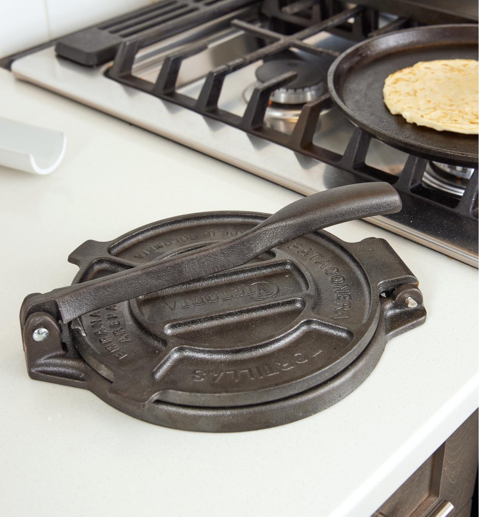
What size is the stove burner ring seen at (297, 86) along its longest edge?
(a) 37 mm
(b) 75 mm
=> (b)
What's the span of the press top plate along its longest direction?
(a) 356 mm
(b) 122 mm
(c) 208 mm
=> (c)
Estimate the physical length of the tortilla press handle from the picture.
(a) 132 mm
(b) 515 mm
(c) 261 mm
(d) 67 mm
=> (c)
